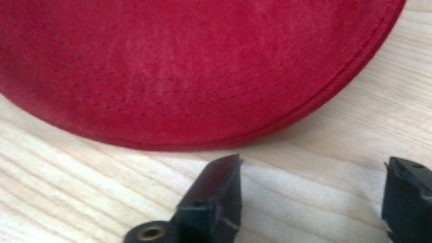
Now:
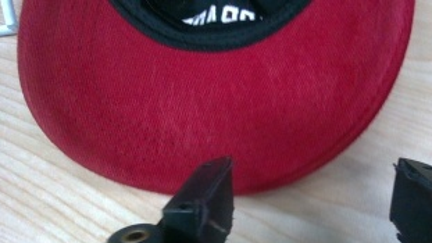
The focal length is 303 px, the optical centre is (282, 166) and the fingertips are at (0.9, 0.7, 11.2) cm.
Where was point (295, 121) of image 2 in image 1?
[287, 59]
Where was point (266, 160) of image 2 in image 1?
[251, 103]
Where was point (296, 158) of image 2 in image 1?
[285, 102]
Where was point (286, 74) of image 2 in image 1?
[276, 7]
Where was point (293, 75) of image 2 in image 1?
[284, 8]
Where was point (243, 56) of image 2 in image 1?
out of view
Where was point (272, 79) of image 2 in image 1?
[260, 15]
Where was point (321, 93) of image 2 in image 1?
[317, 26]
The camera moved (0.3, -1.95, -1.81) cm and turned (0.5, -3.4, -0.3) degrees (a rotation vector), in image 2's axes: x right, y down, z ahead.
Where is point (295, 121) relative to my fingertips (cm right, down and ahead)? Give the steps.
Match in image 1: (287, 59)
Lens distortion: small
Corrected for the turn = (287, 59) rotated by (-0.5, 3.4, 0.3) degrees = (306, 62)
Shift in y = 62 - 121 = -59 px
Pixels from centre = 62 - 166 = -104 px
Depth = (focal length * move down - pixels from centre * move ahead) / shift = (303 * (-1.95) - (-104) * (-1.81)) / (-59) = (-590.85 - 188.24) / (-59) = -779.09 / (-59) = 13.2 cm
Right of the camera = (x - centre x) * depth / focal length = (295 - 282) * 13.2 / 303 = 0.6 cm
Down from the camera = (y - centre y) * depth / focal length = (121 - 166) * 13.2 / 303 = -2.0 cm
From the fingertips = (right, down, depth) - fingertips = (0.6, -2.0, 13.2) - (0.9, 0.7, 11.2) = (-0.3, -2.7, 2.0) cm
If I closed now, would that point be between the fingertips? no
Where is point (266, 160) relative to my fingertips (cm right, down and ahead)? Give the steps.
Match in image 1: (251, 103)
Lens distortion: small
Corrected for the turn = (251, 103) rotated by (-0.5, 3.4, 0.3) degrees = (269, 106)
Shift in y = 106 - 160 = -54 px
Pixels from centre = 106 - 166 = -60 px
Depth = (focal length * move down - pixels from centre * move ahead) / shift = (303 * (-1.95) - (-60) * (-1.81)) / (-54) = (-590.85 - 108.6) / (-54) = -699.45 / (-54) = 13.0 cm
Right of the camera = (x - centre x) * depth / focal length = (266 - 282) * 13.0 / 303 = -0.7 cm
Down from the camera = (y - centre y) * depth / focal length = (160 - 166) * 13.0 / 303 = -0.3 cm
From the fingertips = (right, down, depth) - fingertips = (-0.7, -0.3, 13.0) - (0.9, 0.7, 11.2) = (-1.6, -1.0, 1.8) cm
If I closed now, would that point be between the fingertips? no
